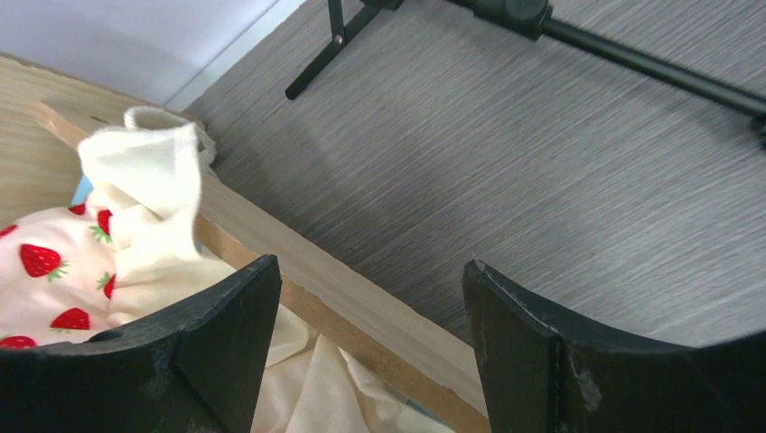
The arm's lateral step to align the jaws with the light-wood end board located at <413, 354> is 17 millimeters to the right.
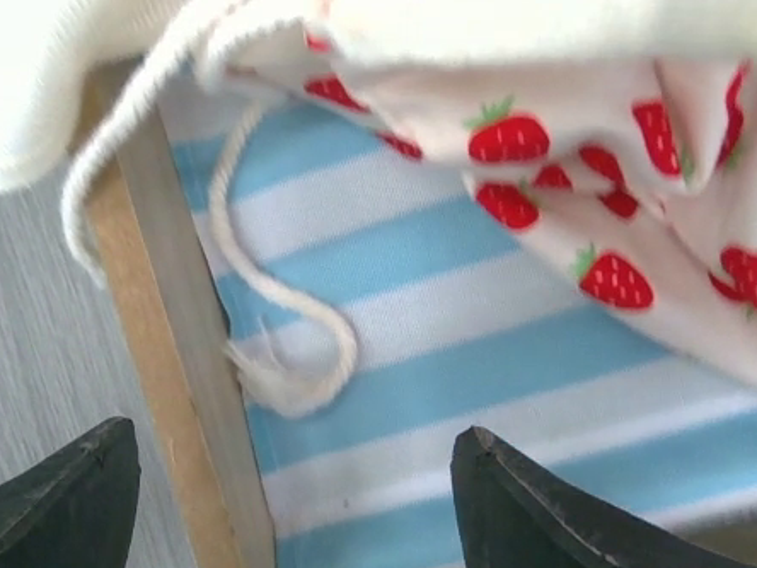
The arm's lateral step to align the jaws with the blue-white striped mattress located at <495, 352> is 54 millimeters to the right.
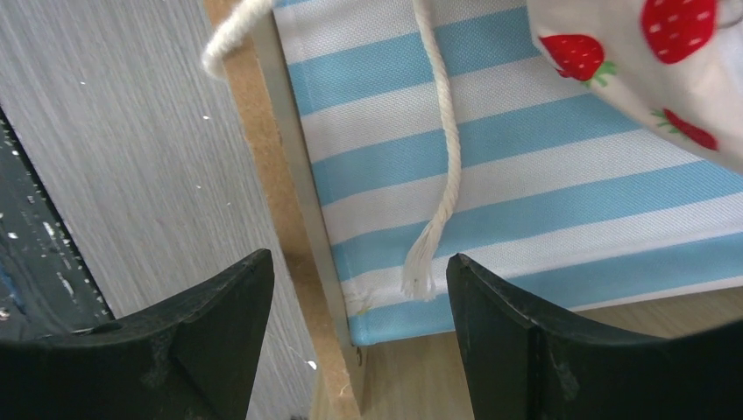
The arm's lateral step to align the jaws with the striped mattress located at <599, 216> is 111 millimeters to the right.
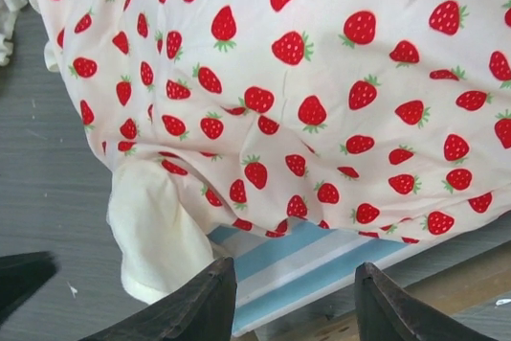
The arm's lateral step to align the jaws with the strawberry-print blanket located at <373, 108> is 44 millimeters to the right.
